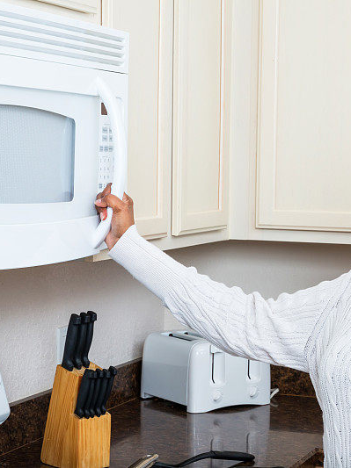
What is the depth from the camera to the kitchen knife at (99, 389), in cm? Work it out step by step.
Edge pixels: (101, 369), (98, 416)
Physical size parallel to the image plane ≈ 9.6 cm
Size in pixels = sqrt((101 - 98)^2 + (416 - 369)^2) = 47 px
Focal length ≈ 780 px
Depth = focal length * physical size / size in pixels = 780 * 9.6 / 47 = 159.3 cm
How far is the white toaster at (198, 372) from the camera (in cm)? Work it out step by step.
Edge pixels: (142, 354), (273, 395)
Physical size parallel to the image plane ≈ 36.5 cm
Size in pixels = sqrt((273 - 142)^2 + (395 - 354)^2) = 137 px
Depth = focal length * physical size / size in pixels = 780 * 36.5 / 137 = 207.8 cm
